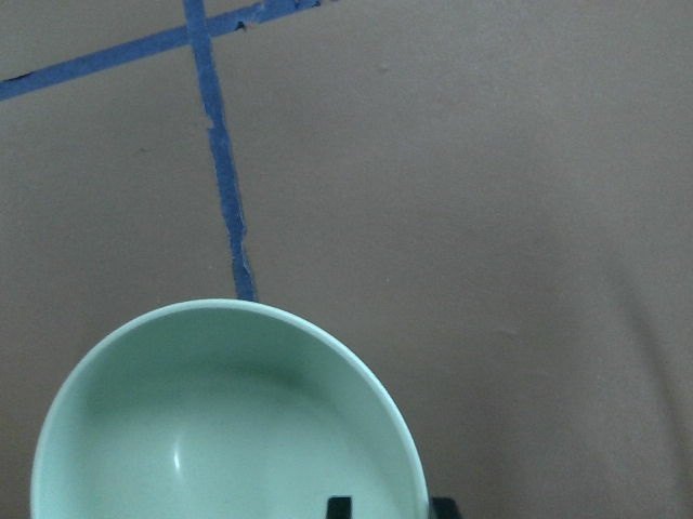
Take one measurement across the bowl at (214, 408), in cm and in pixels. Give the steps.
Physical size ~ 12.4 cm
Opposite edges: (50, 409), (396, 409)
Apparent size = 396 - 50 = 346 px
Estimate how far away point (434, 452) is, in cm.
20.8
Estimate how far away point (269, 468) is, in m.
0.206
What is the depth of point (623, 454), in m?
0.196
